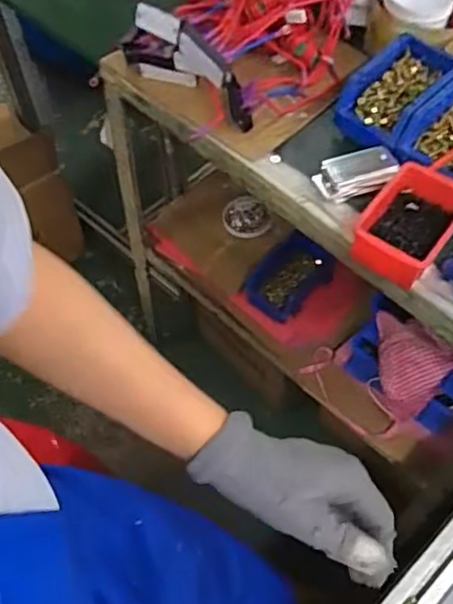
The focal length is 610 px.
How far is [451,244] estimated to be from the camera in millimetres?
774

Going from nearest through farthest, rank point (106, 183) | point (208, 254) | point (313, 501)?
point (313, 501)
point (208, 254)
point (106, 183)

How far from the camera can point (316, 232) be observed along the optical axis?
0.81 metres

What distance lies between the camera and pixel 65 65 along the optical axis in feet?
6.62

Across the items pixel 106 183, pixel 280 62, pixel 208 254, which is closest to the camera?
pixel 280 62

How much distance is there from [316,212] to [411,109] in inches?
7.00

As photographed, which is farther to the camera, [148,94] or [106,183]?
[106,183]

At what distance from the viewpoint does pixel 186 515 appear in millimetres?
613

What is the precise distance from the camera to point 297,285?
1.15 meters

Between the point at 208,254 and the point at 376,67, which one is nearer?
the point at 376,67

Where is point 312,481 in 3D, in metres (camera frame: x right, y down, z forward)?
(0.055, 0.114, 0.376)

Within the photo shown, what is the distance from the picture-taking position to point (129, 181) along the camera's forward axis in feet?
3.85

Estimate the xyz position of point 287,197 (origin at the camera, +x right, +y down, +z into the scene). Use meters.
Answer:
(0.080, -0.131, 0.816)

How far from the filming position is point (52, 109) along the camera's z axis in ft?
7.10

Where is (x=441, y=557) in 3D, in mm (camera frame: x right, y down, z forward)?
(215, 254, 579)

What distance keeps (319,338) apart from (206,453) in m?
0.77

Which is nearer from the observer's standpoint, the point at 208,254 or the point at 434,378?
the point at 434,378

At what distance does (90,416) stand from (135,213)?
49.8 centimetres

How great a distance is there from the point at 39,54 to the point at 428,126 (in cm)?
154.5

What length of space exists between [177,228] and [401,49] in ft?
1.80

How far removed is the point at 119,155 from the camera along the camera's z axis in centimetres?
111.6

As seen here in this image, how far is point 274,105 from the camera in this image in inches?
35.28
